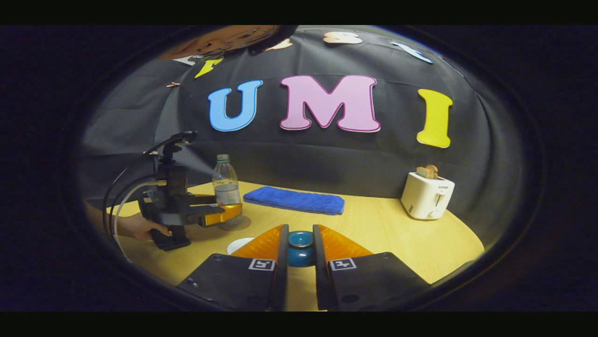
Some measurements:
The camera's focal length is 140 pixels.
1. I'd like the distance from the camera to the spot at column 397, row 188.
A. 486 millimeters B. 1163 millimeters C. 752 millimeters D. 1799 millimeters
A. 486 millimeters
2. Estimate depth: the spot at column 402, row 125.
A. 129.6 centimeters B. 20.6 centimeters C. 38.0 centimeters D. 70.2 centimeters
C. 38.0 centimeters
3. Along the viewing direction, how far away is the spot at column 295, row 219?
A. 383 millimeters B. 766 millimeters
A. 383 millimeters
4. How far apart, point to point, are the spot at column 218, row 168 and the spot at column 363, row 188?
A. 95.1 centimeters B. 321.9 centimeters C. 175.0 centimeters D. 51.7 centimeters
D. 51.7 centimeters
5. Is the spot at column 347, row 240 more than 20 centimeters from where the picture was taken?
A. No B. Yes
A. No
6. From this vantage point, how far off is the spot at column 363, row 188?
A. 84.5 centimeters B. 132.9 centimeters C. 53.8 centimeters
C. 53.8 centimeters
